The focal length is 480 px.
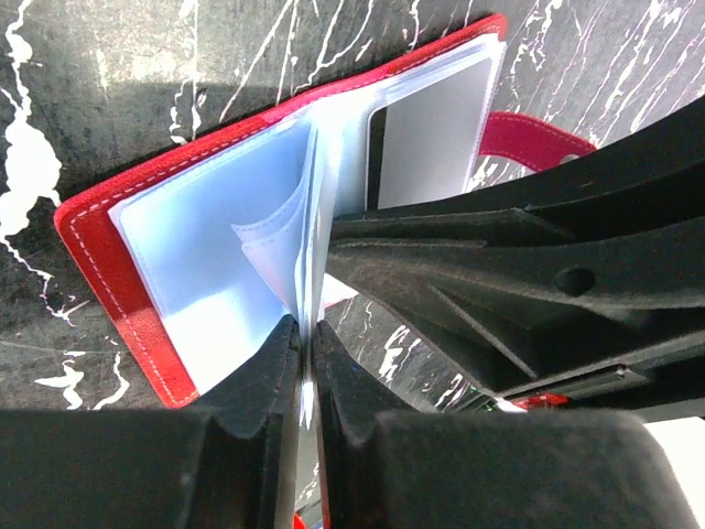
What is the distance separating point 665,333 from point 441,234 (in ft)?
0.21

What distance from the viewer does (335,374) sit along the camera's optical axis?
9.6 centimetres

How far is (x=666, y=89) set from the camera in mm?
345

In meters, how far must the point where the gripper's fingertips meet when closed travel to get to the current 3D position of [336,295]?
0.06

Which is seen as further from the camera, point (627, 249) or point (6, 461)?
point (627, 249)

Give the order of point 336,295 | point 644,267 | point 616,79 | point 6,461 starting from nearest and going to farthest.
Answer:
point 6,461
point 644,267
point 336,295
point 616,79

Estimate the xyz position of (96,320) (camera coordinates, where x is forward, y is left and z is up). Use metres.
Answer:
(0.133, 0.075, -0.016)

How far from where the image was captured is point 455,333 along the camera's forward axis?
170 mm

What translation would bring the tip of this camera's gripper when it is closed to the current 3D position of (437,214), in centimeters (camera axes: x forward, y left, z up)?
(0.3, -4.1, 3.5)

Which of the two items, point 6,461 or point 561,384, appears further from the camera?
point 561,384

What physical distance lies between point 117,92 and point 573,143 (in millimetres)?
159

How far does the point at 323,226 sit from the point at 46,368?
92mm

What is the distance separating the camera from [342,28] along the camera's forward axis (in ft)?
0.43

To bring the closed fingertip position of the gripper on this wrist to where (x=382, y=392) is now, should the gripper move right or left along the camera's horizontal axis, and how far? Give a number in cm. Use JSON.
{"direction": "right", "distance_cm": 2.0}

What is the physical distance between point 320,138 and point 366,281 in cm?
4.9

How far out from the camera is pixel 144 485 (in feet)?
0.10

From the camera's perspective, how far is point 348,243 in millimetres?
156

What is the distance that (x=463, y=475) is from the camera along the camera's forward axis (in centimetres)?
3.2

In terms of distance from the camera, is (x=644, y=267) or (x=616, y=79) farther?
(x=616, y=79)

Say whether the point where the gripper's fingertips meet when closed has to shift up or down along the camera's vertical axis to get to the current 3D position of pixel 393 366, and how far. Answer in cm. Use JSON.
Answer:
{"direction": "down", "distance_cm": 5.1}

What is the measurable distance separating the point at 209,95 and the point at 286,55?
0.077 ft

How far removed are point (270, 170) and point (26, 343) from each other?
83 mm

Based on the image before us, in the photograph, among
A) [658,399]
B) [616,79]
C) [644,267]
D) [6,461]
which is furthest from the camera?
[616,79]

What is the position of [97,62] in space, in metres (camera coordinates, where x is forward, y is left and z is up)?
(0.093, 0.052, 0.041)

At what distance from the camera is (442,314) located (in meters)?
0.16

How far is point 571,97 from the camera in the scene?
25.1 cm

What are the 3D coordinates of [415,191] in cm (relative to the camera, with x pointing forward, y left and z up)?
(18.6, -2.4, 2.8)
